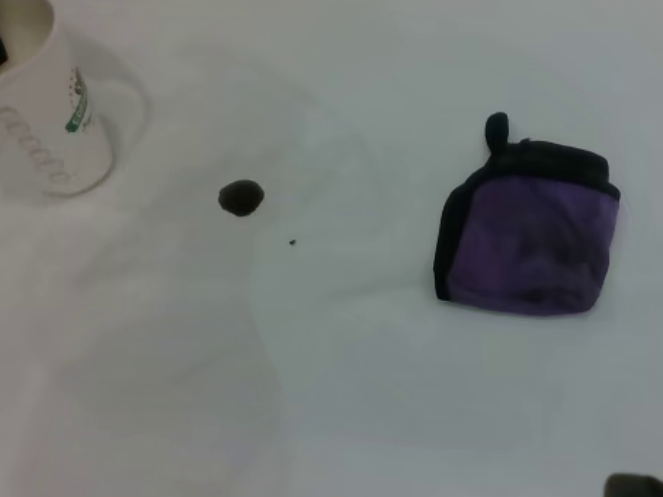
To pick up the rag, how wide is it across in millimetres? Roughly is fine. Answer: Approximately 111 mm.
Between the stain @ (240,198) and the cup @ (37,90), how far is it in millimetres? Roughly is fine. Answer: That's roughly 141 mm.
Is the stain's width bigger than 20 mm? Answer yes or no. Answer: Yes.
